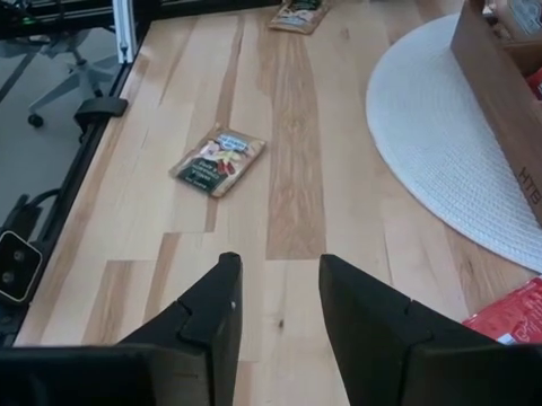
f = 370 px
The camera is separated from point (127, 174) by 35 cm.
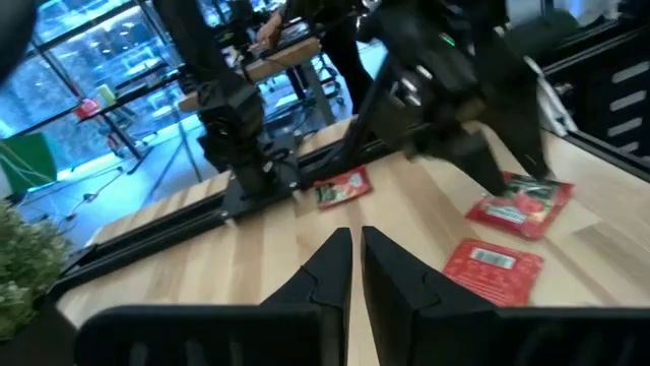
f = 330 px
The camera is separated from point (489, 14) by 26 cm.
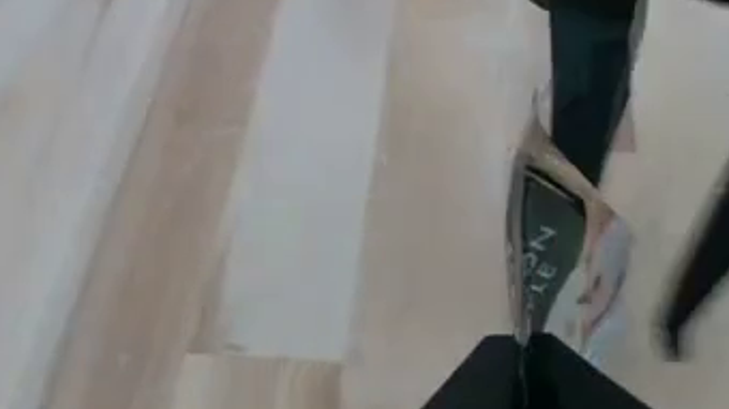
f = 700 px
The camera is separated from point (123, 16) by 28 cm.
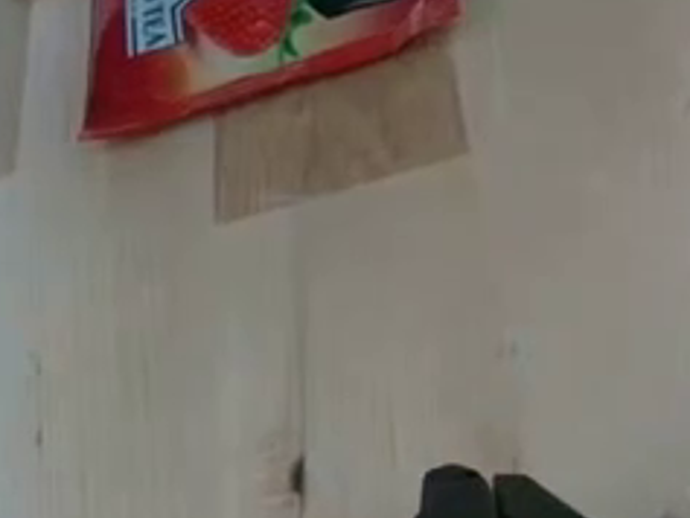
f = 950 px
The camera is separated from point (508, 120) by 16 cm.
